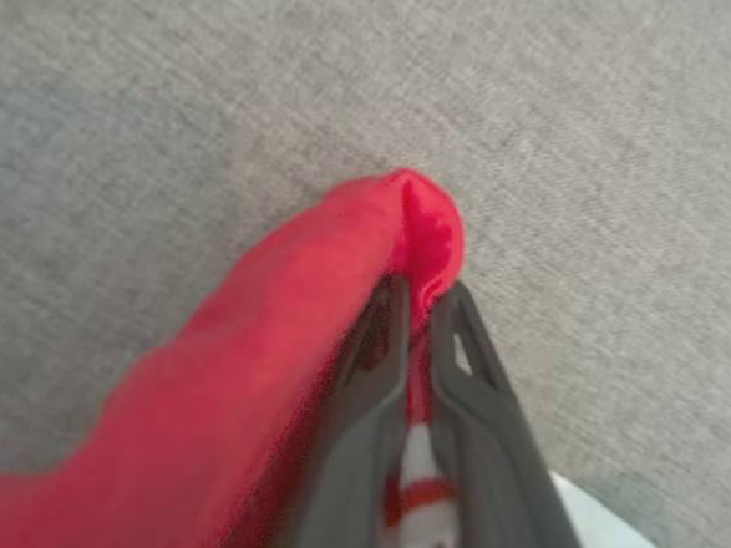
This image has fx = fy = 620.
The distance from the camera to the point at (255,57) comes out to 0.098 m.
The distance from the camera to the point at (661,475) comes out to 0.123 m.
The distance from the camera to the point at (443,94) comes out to 0.108 m.
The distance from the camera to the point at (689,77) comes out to 0.128 m.
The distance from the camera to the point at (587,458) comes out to 0.117 m.
